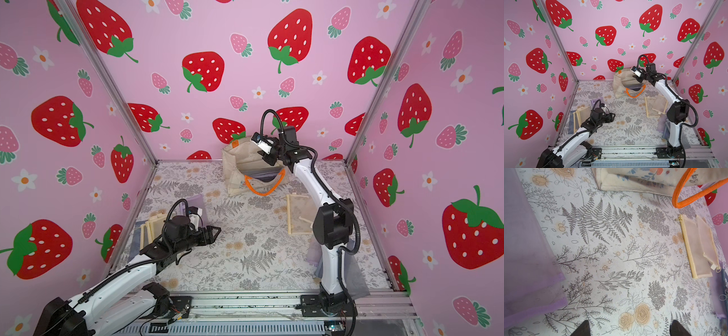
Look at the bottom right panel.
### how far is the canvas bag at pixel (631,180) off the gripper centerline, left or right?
0.001 m to the left

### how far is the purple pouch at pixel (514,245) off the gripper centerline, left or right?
0.160 m to the left

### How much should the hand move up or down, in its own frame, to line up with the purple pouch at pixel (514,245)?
0.041 m up

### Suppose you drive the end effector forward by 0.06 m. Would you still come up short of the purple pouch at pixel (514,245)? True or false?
true

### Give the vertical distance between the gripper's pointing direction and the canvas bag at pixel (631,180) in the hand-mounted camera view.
0.142 m up

